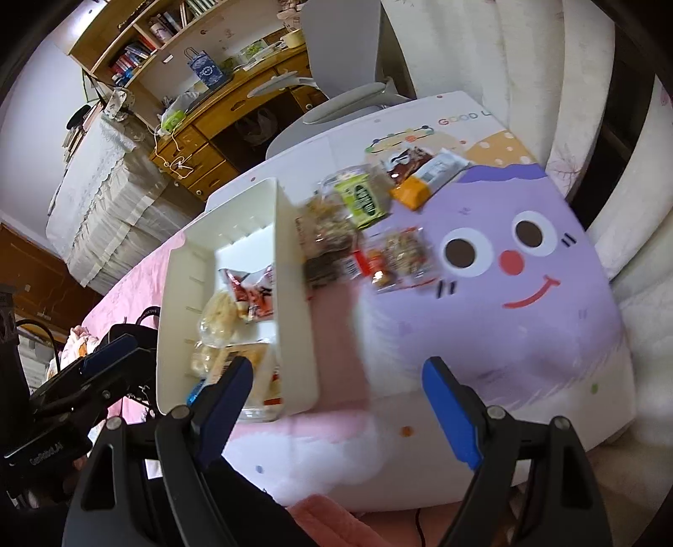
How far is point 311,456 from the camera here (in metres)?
0.27

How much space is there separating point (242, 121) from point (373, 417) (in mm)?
1770

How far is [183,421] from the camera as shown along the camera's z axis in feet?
0.21

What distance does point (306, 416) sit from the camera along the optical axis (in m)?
0.29

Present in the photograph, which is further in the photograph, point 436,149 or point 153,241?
point 153,241

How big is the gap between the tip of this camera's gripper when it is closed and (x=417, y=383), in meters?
0.17

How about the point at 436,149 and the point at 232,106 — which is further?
the point at 232,106

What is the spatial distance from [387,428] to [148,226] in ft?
5.75

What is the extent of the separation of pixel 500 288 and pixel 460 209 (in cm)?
11.8

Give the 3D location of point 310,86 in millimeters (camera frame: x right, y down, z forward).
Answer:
(-128, -942, 917)

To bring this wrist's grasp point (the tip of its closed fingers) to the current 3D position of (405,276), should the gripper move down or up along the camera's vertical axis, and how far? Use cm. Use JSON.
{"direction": "up", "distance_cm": 5.3}

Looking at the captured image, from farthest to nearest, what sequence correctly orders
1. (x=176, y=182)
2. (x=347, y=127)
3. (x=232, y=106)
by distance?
(x=176, y=182)
(x=232, y=106)
(x=347, y=127)

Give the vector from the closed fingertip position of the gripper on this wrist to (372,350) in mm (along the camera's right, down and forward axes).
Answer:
(38, 33, 159)

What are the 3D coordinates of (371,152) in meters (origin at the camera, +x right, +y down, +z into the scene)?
(0.058, -0.238, 0.402)

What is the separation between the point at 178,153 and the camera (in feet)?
3.43

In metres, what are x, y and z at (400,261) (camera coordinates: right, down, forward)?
(0.070, -0.032, 0.283)

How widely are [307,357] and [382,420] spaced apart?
11.3cm

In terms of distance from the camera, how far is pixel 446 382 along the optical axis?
90 mm

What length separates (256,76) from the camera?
2.692ft

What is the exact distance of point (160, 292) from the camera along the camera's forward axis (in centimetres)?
75.2

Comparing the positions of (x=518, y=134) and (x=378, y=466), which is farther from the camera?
(x=518, y=134)

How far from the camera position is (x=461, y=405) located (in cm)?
7.5

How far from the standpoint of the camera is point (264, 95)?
91.8 centimetres

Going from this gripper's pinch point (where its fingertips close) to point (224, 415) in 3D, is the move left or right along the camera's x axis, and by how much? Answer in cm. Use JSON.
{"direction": "left", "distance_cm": 4.3}

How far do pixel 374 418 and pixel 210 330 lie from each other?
0.25 metres

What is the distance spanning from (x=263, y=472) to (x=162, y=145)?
4.879 ft

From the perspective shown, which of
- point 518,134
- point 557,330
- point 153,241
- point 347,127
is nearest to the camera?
point 557,330
